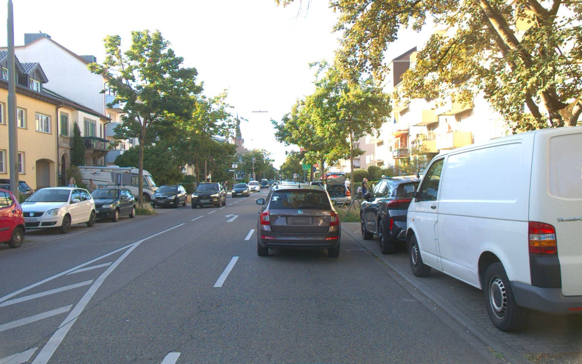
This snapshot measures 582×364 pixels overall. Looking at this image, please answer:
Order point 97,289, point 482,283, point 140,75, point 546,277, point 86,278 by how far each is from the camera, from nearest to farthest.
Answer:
point 546,277, point 482,283, point 97,289, point 86,278, point 140,75

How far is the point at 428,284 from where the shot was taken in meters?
7.49

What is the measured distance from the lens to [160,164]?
47.7 meters

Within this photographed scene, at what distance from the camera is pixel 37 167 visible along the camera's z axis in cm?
4057

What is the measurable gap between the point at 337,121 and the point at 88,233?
1069 centimetres

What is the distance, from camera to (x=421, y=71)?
16261 mm

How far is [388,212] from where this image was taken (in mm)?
10112

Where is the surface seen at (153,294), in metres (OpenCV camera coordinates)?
(-1.91, 1.49, 6.91)

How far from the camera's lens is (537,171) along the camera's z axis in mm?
4563

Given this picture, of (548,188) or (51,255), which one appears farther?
(51,255)

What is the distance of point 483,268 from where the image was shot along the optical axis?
5560 mm

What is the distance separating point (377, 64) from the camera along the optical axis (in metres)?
14.5

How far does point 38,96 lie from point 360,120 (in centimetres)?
2720

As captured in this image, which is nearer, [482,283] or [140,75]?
[482,283]

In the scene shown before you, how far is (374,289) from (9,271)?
6834 millimetres

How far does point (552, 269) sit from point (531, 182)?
2.60 ft

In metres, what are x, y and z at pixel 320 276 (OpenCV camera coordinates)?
(0.49, 1.49, 8.20)

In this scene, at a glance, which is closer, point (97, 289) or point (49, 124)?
point (97, 289)

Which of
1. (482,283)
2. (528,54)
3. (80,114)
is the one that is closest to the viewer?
(482,283)

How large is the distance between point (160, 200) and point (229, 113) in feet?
53.5

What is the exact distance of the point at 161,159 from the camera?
4765 cm

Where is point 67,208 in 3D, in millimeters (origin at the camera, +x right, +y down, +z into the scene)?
(-7498, 853, 16722)

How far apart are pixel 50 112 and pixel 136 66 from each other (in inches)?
678
